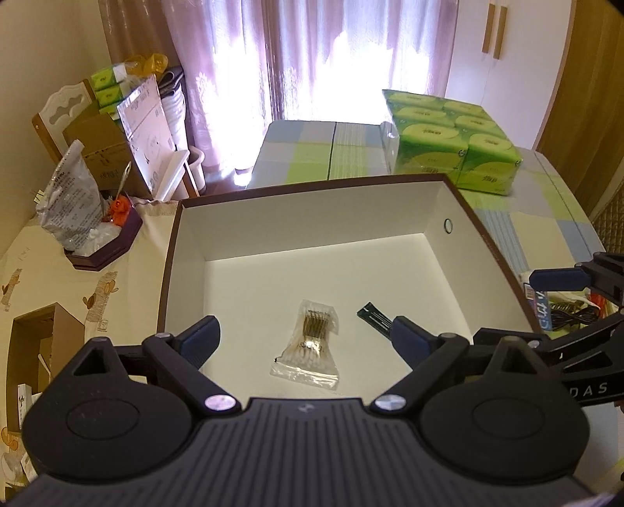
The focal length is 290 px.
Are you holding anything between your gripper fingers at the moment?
No, there is nothing between my gripper fingers.

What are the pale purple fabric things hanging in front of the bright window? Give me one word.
Curtains

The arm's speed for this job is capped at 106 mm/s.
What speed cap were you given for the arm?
106 mm/s

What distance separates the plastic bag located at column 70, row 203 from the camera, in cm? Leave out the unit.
71.7

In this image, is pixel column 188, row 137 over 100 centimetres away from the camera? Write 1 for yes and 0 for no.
1

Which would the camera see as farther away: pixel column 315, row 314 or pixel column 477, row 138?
pixel column 477, row 138

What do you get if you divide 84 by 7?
It's 12

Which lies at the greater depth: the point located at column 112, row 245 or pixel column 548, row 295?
point located at column 112, row 245

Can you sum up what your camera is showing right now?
My gripper is over a white, dark-rimmed open box holding a small clear bag and a dark stick-shaped packet, with tables, green packs and a curtained window around it.

